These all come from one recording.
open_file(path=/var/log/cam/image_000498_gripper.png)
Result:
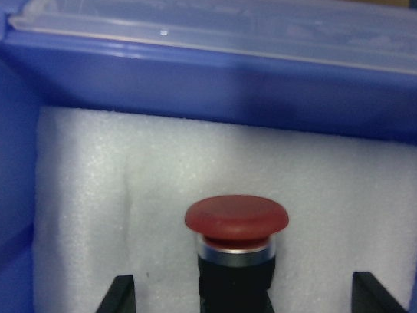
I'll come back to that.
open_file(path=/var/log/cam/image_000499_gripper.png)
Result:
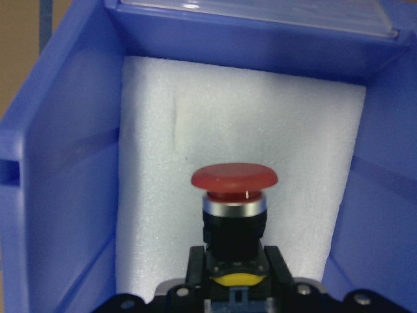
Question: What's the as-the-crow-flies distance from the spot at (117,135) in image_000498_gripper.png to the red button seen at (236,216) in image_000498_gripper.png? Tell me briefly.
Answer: Somewhere around 6.1 centimeters.

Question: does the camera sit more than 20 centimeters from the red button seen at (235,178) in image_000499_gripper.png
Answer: no

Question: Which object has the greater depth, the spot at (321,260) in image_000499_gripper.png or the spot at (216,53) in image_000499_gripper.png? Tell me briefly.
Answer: It's the spot at (321,260) in image_000499_gripper.png.

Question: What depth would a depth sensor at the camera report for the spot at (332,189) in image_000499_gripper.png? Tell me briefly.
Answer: The depth is 22.9 centimeters.

